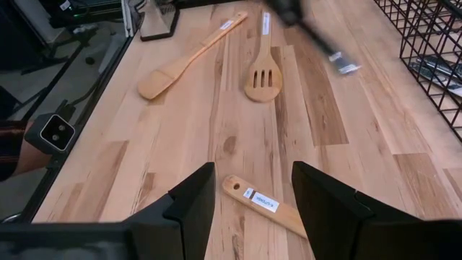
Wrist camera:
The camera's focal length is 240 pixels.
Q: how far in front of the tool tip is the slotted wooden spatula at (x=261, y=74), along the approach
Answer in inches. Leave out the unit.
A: 11.9
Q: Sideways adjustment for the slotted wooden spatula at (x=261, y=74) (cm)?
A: right: 3.1
